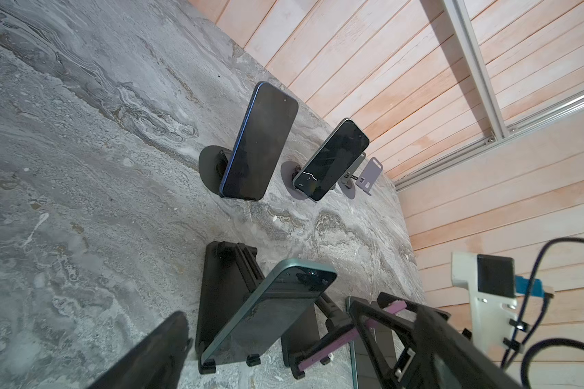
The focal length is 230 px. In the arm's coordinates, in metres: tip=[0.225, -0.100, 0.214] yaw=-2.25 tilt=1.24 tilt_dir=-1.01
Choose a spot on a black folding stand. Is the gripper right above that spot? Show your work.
Black folding stand: pixel (232, 276)
Where the gripper would land: (150, 348)
Gap right in the picture ~ 0.068 m
Gap up in the picture ~ 0.074 m
Picture right, in the arm's axes = (cos(yaw), sin(yaw)) = (cos(-2.25), sin(-2.25)) = (-0.628, -0.778)
Picture up, in the arm's axes = (-sin(yaw), cos(yaw)) = (0.778, -0.628)
Move = gap right * picture right + gap up * picture up = 0.068 * (-0.628, -0.778) + 0.074 * (0.778, -0.628) = (0.015, -0.099) m
Target = tip + move = (0.225, -0.100) + (0.015, -0.099) = (0.240, -0.199) m
Distance to move = sqrt(0.015**2 + (-0.099)**2) = 0.100 m
Lined up (within 0.02 m)? 0.100 >= 0.02, so no
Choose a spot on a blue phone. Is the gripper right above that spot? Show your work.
Blue phone: pixel (271, 112)
Where the gripper would land: (150, 348)
Gap right in the picture ~ 0.023 m
Gap up in the picture ~ 0.226 m
Picture right, in the arm's axes = (cos(yaw), sin(yaw)) = (cos(-2.25), sin(-2.25)) = (-0.628, -0.778)
Picture up, in the arm's axes = (-sin(yaw), cos(yaw)) = (0.778, -0.628)
Move = gap right * picture right + gap up * picture up = 0.023 * (-0.628, -0.778) + 0.226 * (0.778, -0.628) = (0.161, -0.160) m
Target = tip + move = (0.225, -0.100) + (0.161, -0.160) = (0.386, -0.260) m
Distance to move = sqrt(0.161**2 + (-0.160)**2) = 0.227 m
Lined up (within 0.02 m)? 0.227 >= 0.02, so no
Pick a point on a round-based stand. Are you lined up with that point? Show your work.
Round-based stand: pixel (212, 165)
Where the gripper would land: (150, 348)
Gap right in the picture ~ 0.007 m
Gap up in the picture ~ 0.211 m
Picture right, in the arm's axes = (cos(yaw), sin(yaw)) = (cos(-2.25), sin(-2.25)) = (-0.628, -0.778)
Picture up, in the arm's axes = (-sin(yaw), cos(yaw)) = (0.778, -0.628)
Move = gap right * picture right + gap up * picture up = 0.007 * (-0.628, -0.778) + 0.211 * (0.778, -0.628) = (0.160, -0.138) m
Target = tip + move = (0.225, -0.100) + (0.160, -0.138) = (0.385, -0.238) m
Distance to move = sqrt(0.160**2 + (-0.138)**2) = 0.211 m
Lined up (within 0.02 m)? 0.211 >= 0.02, so no
